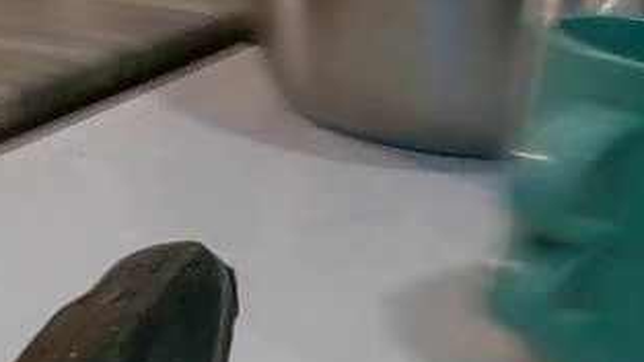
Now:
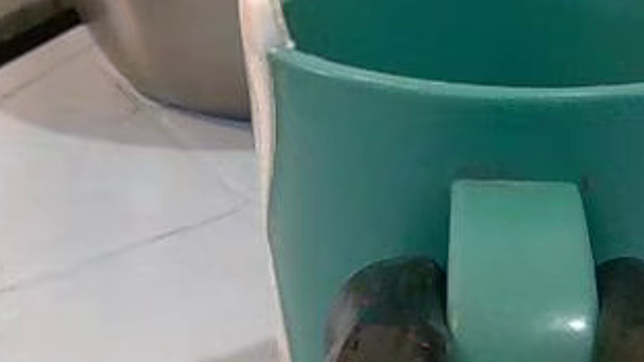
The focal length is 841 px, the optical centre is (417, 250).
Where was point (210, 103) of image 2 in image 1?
[356, 126]
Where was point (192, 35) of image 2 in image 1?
[351, 67]
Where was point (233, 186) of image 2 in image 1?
[374, 193]
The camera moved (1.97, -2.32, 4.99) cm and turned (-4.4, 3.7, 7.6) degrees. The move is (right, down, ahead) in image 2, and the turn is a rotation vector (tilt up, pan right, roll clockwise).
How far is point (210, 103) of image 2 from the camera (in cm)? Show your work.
Match in image 1: (356, 126)
Lens distortion: small
With the camera's turn undone = (356, 126) rotated by (4.4, -3.7, -7.6) degrees = (279, 71)
Shift in x = 279 - 210 = 69 px
Pixels from centre = 279 - 417 = -138 px
Depth = (focal length * move right - pixels from centre * move ahead) / shift = (841 * 1.97 - (-138) * 4.99) / 69 = (1656.77 - (-688.62)) / 69 = 2345.39 / 69 = 34.0 cm
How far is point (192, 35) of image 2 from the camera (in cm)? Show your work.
Match in image 1: (351, 67)
Lens distortion: small
With the camera's turn undone = (351, 67) rotated by (4.4, -3.7, -7.6) degrees = (266, 11)
Shift in x = 266 - 192 = 74 px
Pixels from centre = 266 - 417 = -151 px
Depth = (focal length * move right - pixels from centre * move ahead) / shift = (841 * 1.97 - (-151) * 4.99) / 74 = (1656.77 - (-753.49)) / 74 = 2410.26 / 74 = 32.6 cm
